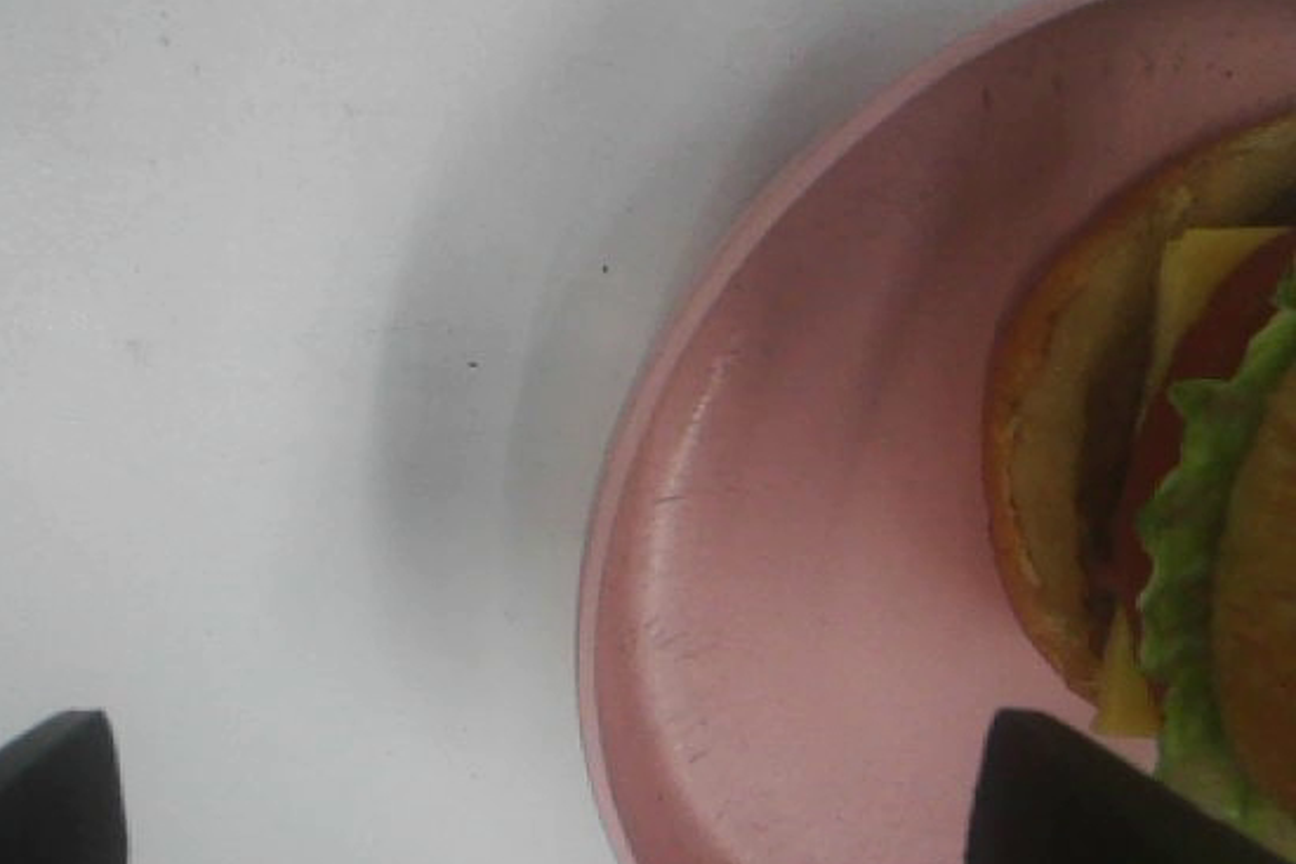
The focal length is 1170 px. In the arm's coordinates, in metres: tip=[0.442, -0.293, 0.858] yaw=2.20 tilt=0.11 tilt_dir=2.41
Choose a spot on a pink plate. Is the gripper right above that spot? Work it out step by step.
Pink plate: at (802, 643)
Going straight down, the gripper lands at: (472, 487)
Gap right in the image ≈ 0.061 m
Gap up in the image ≈ -0.031 m
Image right, in the arm's axes = (cos(yaw), sin(yaw)) = (cos(2.20), sin(2.20)) = (-0.589, 0.808)
Image up, in the arm's axes = (-sin(yaw), cos(yaw)) = (-0.808, -0.589)
Move = gap right × image right + gap up × image up = 0.061 × (-0.589, 0.808) + (-0.031) × (-0.808, -0.589) = (-0.011, 0.068) m
New position = tip + move = (0.442, -0.293) + (-0.011, 0.068) = (0.431, -0.225) m
Distance to move = √((-0.011)² + 0.068²) = 0.069 m
Lined up (within 0.02 m)? 0.069 ≥ 0.02, so no
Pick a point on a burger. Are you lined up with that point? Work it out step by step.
Burger: at (1141, 382)
Going straight down, the gripper lands at: (472, 487)
Gap right in the image ≈ 0.100 m
Gap up in the image ≈ 0.026 m
Image right, in the arm's axes = (cos(yaw), sin(yaw)) = (cos(2.20), sin(2.20)) = (-0.589, 0.808)
Image up, in the arm's axes = (-sin(yaw), cos(yaw)) = (-0.808, -0.589)
Move = gap right × image right + gap up × image up = 0.100 × (-0.589, 0.808) + 0.026 × (-0.808, -0.589) = (-0.080, 0.065) m
New position = tip + move = (0.442, -0.293) + (-0.080, 0.065) = (0.362, -0.228) m
Distance to move = √((-0.080)² + 0.065²) = 0.103 m
Lined up (within 0.02 m)? 0.103 ≥ 0.02, so no
